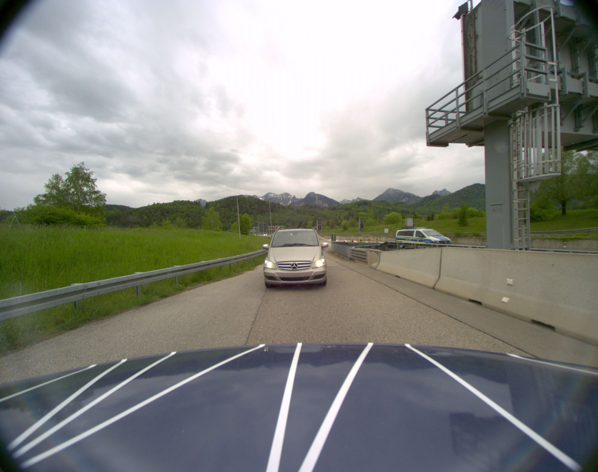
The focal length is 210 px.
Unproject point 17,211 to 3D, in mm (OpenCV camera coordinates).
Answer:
(-19521, -1831, 14491)

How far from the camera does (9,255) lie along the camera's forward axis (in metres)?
6.09

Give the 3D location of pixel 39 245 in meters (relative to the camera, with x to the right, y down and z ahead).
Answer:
(-8.93, 0.25, 7.18)

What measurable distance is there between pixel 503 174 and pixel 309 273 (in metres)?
6.54

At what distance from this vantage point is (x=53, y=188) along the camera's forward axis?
29.9 meters

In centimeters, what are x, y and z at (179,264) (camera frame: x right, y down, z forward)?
(-558, 118, 969)

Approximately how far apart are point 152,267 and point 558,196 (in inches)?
2196

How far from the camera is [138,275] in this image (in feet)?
24.9

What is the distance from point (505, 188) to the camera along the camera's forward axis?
627 centimetres

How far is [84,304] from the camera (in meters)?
4.04

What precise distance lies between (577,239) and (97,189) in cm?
5406

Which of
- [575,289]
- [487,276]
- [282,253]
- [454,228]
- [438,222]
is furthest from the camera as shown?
[438,222]

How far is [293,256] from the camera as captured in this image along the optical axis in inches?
240

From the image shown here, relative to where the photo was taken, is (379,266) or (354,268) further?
(354,268)

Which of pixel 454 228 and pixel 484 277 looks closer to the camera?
pixel 484 277

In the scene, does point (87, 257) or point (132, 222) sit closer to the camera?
point (87, 257)

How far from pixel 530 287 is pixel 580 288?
0.60 meters

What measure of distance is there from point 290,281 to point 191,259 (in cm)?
756

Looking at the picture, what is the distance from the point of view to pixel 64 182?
1132 inches

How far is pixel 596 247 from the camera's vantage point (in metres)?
13.6

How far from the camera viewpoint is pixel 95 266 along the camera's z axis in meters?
7.46

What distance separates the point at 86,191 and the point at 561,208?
7698cm

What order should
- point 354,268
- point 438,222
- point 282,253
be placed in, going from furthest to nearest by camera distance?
point 438,222, point 354,268, point 282,253
